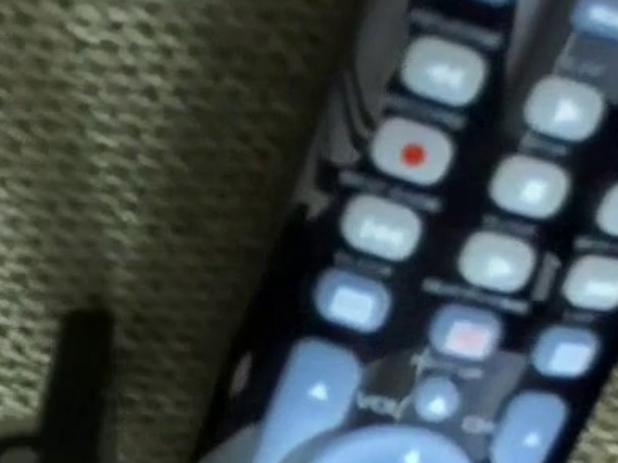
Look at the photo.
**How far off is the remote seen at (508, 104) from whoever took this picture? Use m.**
About 0.132 meters

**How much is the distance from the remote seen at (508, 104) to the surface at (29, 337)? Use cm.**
About 7.3 centimeters

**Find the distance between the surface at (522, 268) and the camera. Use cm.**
About 14.0 centimeters

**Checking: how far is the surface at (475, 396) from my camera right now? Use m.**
About 0.146 meters

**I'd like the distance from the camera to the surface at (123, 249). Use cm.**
About 15.6 centimeters

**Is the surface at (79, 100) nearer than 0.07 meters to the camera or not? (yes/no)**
No

